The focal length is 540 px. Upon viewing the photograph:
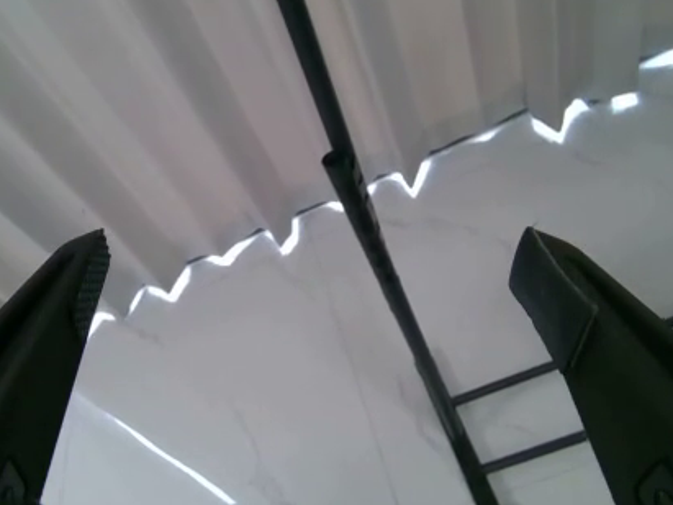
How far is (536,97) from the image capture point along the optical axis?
1465mm

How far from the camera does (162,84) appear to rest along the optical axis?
1120 mm

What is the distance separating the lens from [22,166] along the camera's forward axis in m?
1.13

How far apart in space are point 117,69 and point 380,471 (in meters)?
0.97

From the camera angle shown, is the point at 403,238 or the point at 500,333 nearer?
the point at 500,333

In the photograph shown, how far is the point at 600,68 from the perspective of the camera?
1440 mm

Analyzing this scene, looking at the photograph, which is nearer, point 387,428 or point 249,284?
point 387,428

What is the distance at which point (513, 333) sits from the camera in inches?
46.21

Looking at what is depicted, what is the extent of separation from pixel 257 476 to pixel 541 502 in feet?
1.79

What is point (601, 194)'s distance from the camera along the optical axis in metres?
1.33

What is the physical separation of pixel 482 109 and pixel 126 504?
4.360 feet

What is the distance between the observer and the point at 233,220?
147.1 cm

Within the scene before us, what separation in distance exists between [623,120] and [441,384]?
963 millimetres

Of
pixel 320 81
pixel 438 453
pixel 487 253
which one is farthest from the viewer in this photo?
pixel 487 253

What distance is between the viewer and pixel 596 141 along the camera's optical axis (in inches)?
56.52

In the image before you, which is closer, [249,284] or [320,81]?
[320,81]

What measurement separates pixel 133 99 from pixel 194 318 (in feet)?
2.04

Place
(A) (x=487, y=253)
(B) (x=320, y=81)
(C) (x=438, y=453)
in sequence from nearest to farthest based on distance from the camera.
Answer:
(B) (x=320, y=81) → (C) (x=438, y=453) → (A) (x=487, y=253)

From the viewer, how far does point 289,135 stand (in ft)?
4.42

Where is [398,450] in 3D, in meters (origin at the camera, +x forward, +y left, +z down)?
(1.076, -0.120, 0.394)

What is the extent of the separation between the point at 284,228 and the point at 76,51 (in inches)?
27.96

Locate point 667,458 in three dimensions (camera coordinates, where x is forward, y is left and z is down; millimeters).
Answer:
(152, -87, 55)

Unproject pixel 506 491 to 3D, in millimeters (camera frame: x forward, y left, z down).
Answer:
(975, -297, 422)
